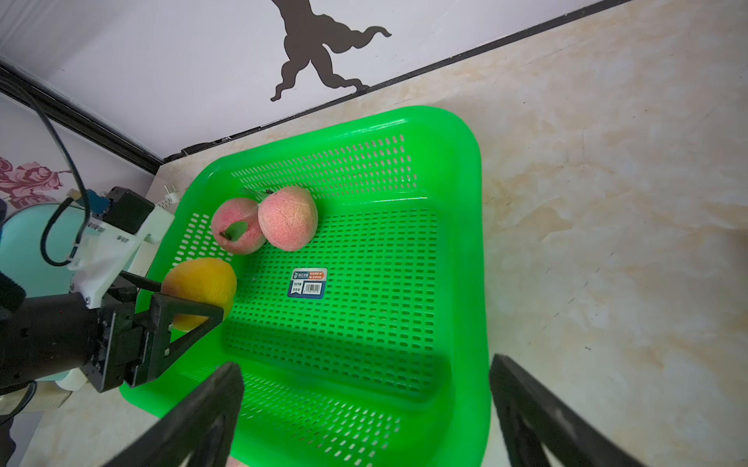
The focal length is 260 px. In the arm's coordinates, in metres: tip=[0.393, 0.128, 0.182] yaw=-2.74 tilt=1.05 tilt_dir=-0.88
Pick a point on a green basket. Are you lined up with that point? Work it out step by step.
Green basket: at (473, 243)
Going straight down, the gripper lands at: (451, 383)
Offset right in the picture ≈ 0.042 m
Offset up in the picture ≈ 0.073 m
Picture right, in the arm's axes = (cos(yaw), sin(yaw)) = (cos(-2.74), sin(-2.74)) = (-0.920, -0.391)
Picture up, in the arm's axes = (-sin(yaw), cos(yaw)) = (0.391, -0.920)
Move = offset right × picture right + offset up × picture up = 0.042 × (-0.920, -0.391) + 0.073 × (0.391, -0.920) = (-0.010, -0.084) m
New position = tip + move = (0.393, 0.128) + (-0.010, -0.084) = (0.383, 0.044) m
Length of the move = √((-0.010)² + (-0.084)²) = 0.085 m
Lined up (within 0.02 m)? 0.085 ≥ 0.02, so no
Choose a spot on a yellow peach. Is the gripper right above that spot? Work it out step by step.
Yellow peach: at (200, 283)
Going straight down, the gripper lands at: (451, 383)
Offset right in the picture ≈ -0.241 m
Offset up in the picture ≈ 0.087 m
Picture right, in the arm's axes = (cos(yaw), sin(yaw)) = (cos(-2.74), sin(-2.74)) = (-0.920, -0.391)
Picture up, in the arm's axes = (-sin(yaw), cos(yaw)) = (0.391, -0.920)
Move = offset right × picture right + offset up × picture up = -0.241 × (-0.920, -0.391) + 0.087 × (0.391, -0.920) = (0.256, 0.014) m
New position = tip + move = (0.393, 0.128) + (0.256, 0.014) = (0.649, 0.142) m
Length of the move = √(0.256² + 0.014²) = 0.256 m
Lined up (within 0.02 m)? 0.256 ≥ 0.02, so no
